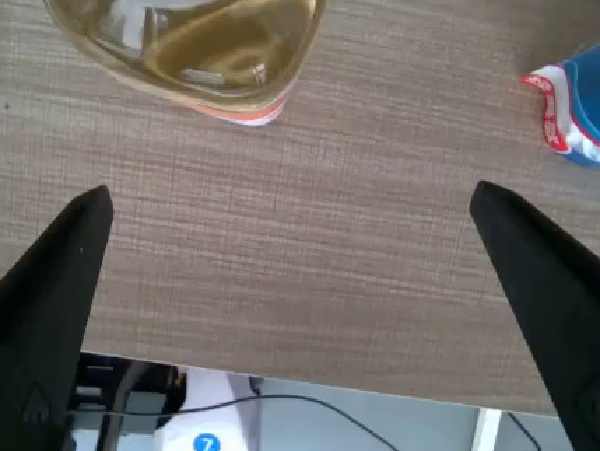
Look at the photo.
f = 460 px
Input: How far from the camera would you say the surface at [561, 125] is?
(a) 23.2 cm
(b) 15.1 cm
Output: (a)
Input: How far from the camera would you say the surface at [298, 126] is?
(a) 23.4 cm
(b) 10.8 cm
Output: (a)
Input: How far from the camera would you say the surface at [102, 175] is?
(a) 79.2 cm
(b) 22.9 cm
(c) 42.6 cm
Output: (b)
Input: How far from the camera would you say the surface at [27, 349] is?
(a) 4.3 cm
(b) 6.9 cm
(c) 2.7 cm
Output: (b)
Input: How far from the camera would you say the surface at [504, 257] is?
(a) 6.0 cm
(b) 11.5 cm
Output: (b)
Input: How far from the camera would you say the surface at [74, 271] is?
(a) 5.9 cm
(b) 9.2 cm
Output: (b)
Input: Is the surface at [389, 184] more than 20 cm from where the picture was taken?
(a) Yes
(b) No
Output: (a)
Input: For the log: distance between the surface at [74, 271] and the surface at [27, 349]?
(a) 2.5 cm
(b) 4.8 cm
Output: (a)
